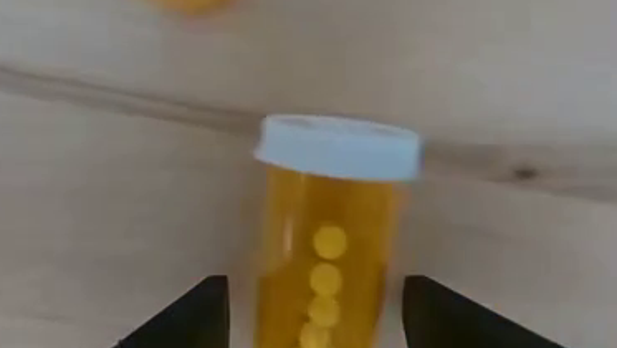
[request] What's the camera's distance to the point at 70,343?
A: 6.6 centimeters B: 34.1 centimeters C: 19.7 centimeters D: 11.4 centimeters
[reply] D
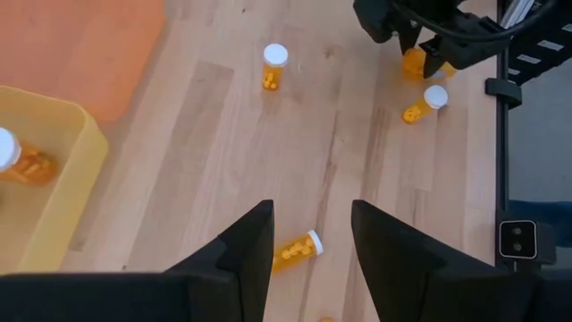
[request] What's the camera's distance to the point at 498,80?
A: 42.0 centimeters B: 24.7 centimeters
[reply] A
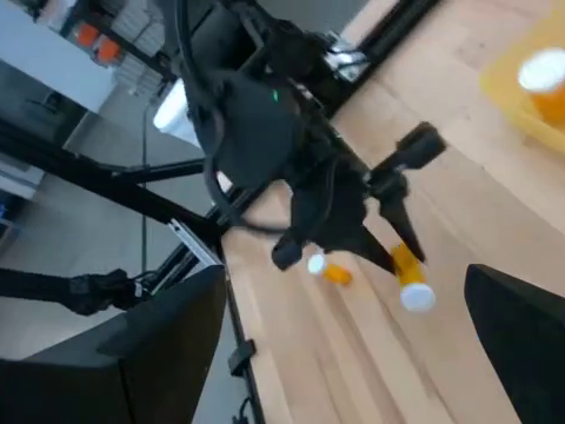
[request] What's the camera's distance to the point at 376,133?
A: 29.9 centimeters B: 58.3 centimeters
[reply] B
